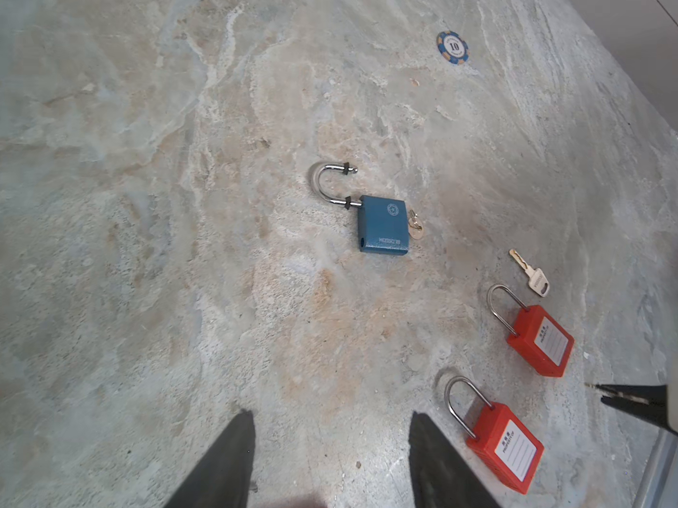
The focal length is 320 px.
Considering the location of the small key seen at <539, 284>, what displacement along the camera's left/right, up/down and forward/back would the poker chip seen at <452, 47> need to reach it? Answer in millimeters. 67mm right, then 246mm down, then 49mm back
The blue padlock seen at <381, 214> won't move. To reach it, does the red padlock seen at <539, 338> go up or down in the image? up
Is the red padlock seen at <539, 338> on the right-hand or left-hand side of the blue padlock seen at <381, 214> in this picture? right
